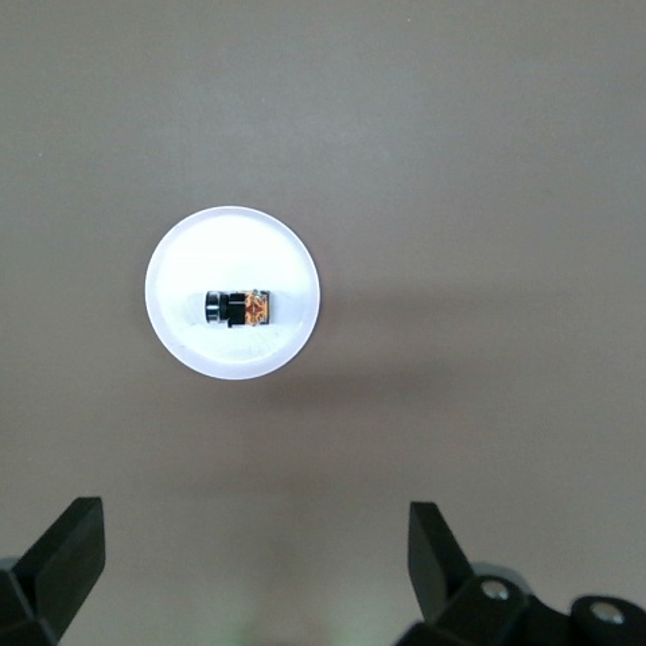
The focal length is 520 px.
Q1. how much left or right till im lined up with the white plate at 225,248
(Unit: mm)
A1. Left by 60 millimeters.

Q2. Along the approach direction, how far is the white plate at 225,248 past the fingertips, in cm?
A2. 40.6 centimeters.

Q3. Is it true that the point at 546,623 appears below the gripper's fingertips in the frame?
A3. Yes.

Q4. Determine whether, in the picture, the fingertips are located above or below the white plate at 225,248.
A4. Below.

